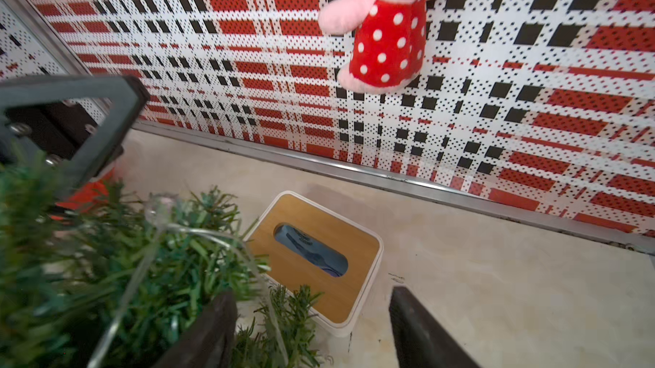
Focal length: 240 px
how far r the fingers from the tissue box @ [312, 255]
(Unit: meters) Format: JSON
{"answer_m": 0.242}

